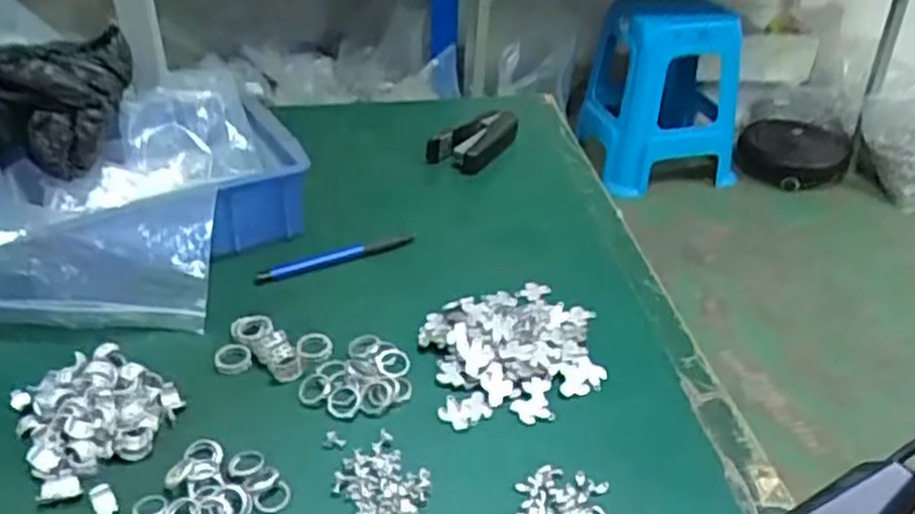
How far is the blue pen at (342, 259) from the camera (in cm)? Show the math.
Edges: (254, 278), (414, 237)
Actual size parallel to the image plane ≈ 14.3 cm
Size in pixels = √((414 - 254)² + (278 - 237)²) = 165 px
Focal length ≈ 780 px
Distance from the camera = focal length × actual size / size in pixels = 780 × 14.3 / 165 = 67.6 cm
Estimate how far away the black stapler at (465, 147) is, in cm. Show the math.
Edges: (426, 163), (518, 122)
Actual size parallel to the image plane ≈ 11.1 cm
Size in pixels = √((518 - 426)² + (163 - 122)²) = 101 px
Distance from the camera = focal length × actual size / size in pixels = 780 × 11.1 / 101 = 85.7 cm
